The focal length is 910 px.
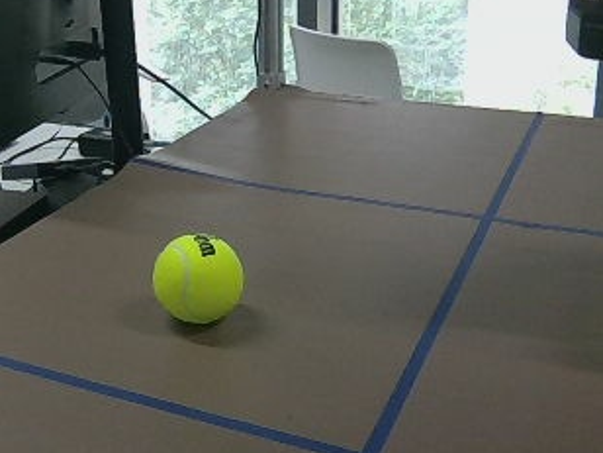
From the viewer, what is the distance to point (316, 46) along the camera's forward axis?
6.926 ft

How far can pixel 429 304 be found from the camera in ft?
2.41

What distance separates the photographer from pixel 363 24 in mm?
2857

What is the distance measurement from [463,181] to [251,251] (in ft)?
0.93

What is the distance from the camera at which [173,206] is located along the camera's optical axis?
0.91 m

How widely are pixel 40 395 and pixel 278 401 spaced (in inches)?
6.25

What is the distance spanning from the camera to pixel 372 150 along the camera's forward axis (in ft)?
3.55

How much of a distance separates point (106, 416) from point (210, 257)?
14.6 centimetres

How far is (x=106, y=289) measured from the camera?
74.5 centimetres

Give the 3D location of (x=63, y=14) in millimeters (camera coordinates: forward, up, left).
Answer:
(1097, 263, 296)

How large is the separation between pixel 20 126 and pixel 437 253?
0.52 m

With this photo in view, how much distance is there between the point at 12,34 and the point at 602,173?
66.6 centimetres

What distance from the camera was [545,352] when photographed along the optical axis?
0.67 meters

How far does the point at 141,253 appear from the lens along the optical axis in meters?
0.81

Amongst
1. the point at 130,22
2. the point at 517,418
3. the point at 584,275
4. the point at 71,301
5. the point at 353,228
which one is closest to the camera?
the point at 517,418

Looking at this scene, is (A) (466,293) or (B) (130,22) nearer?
(A) (466,293)

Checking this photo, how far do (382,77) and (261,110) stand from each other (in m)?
0.82

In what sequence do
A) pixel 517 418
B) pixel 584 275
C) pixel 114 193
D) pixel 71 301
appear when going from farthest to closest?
pixel 114 193 > pixel 584 275 > pixel 71 301 > pixel 517 418

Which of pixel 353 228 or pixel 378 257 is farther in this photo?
pixel 353 228

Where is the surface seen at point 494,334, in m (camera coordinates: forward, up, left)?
(0.694, -0.078, -0.141)

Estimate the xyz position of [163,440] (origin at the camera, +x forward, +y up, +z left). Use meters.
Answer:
(0.565, -0.130, 0.085)

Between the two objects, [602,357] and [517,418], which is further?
[602,357]

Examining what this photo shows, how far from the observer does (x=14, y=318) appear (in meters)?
0.70
